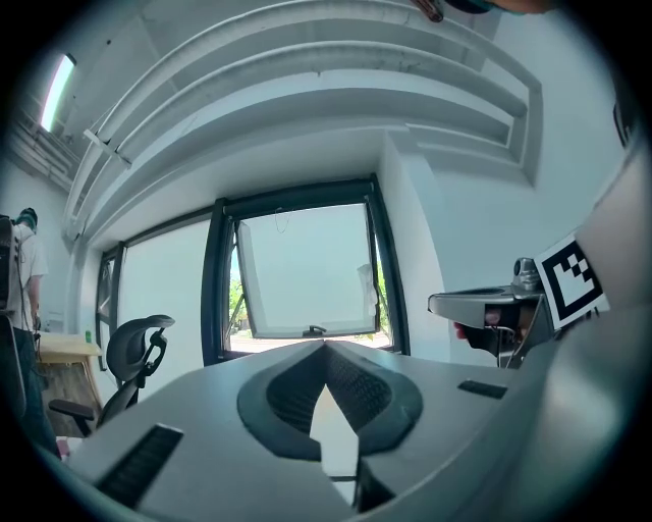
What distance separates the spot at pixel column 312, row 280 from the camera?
Roughly 0.889 meters.

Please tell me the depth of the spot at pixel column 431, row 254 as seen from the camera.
It's roughly 0.381 meters from the lens.

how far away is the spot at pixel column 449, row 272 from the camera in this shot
It's about 0.345 meters away.

